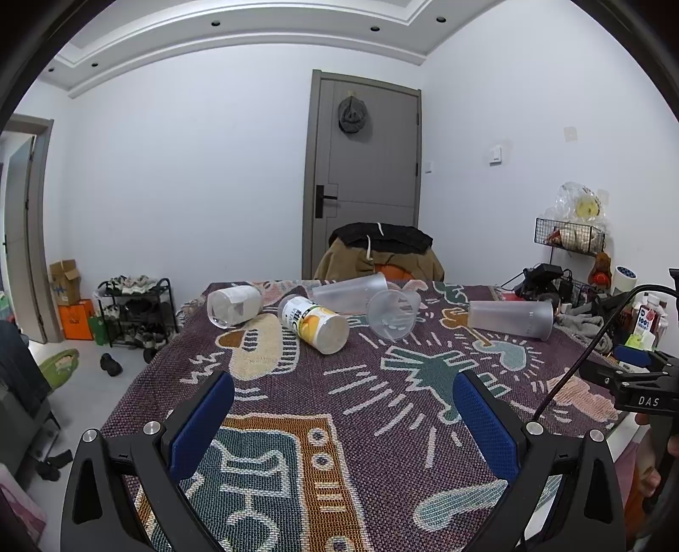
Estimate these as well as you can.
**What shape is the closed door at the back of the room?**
The door is a tall rectangle.

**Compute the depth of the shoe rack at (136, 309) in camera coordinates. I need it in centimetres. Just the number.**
146.3

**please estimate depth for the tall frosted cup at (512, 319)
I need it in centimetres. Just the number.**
44.7

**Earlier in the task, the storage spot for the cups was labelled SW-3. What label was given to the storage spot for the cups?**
The storage spot for the cups was labelled SW-3.

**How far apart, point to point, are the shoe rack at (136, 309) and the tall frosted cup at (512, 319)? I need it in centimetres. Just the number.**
210.0

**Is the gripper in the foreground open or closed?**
It is open.

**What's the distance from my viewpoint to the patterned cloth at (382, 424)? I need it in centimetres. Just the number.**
25.2

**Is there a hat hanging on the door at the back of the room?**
Yes, a dark hat is hanging on the door.

